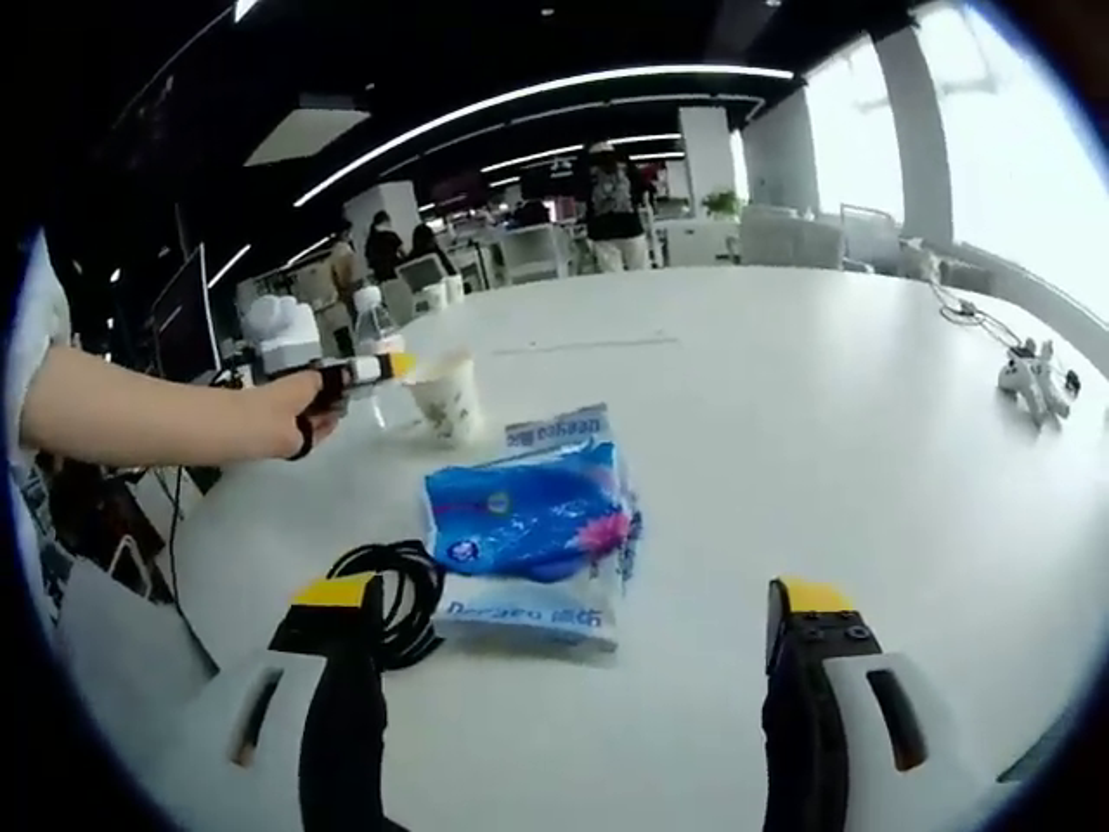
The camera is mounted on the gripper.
Input: From this vantage point, how far off is the white pillar at x=711, y=165 (m)? No need to be exact.
Output: 4.1 m
Input: What is the distance between the thin white strip at x=375, y=151 and the bottle at x=378, y=337, measured point to point (m)? No need to be exact.
Output: 4.8 m
